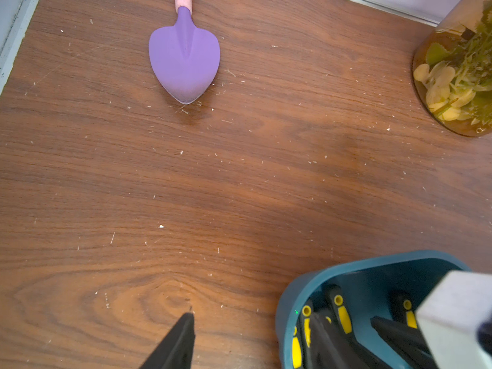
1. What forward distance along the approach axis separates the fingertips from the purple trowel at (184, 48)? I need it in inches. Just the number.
8.1
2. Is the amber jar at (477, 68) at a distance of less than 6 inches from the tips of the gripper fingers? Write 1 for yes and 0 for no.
0
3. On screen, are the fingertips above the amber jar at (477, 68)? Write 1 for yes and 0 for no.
0
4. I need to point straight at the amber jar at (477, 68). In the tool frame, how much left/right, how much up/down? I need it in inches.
9.4 to the right, 4.1 up
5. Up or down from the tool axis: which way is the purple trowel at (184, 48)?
up
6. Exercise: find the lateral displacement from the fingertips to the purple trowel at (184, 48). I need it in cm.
7.0 to the left
